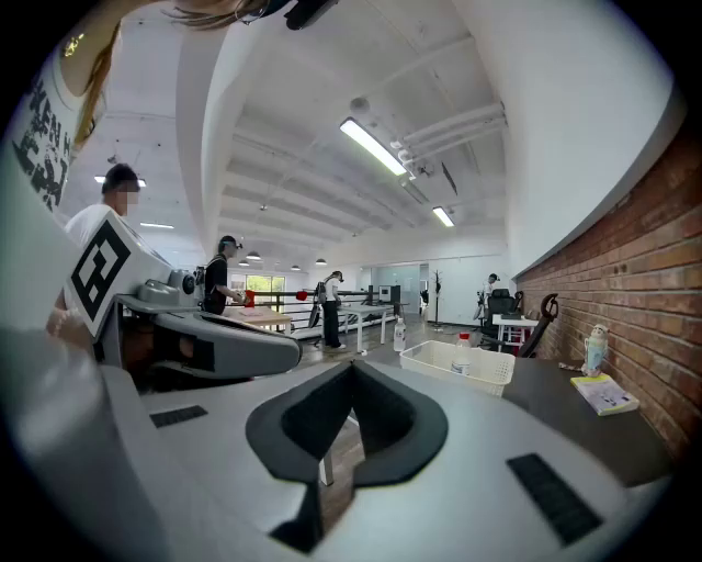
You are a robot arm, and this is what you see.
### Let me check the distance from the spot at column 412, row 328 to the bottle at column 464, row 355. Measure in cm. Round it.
Approximately 449cm.

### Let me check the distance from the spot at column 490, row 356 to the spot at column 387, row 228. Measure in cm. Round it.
Approximately 634cm.

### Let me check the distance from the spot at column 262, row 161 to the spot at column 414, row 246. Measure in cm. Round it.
Approximately 516cm.

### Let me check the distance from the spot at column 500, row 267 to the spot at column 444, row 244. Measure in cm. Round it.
Approximately 185cm.

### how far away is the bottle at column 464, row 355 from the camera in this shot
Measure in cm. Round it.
It's about 46cm away.

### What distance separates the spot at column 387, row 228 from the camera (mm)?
The camera is 6342mm from the spot at column 387, row 228.

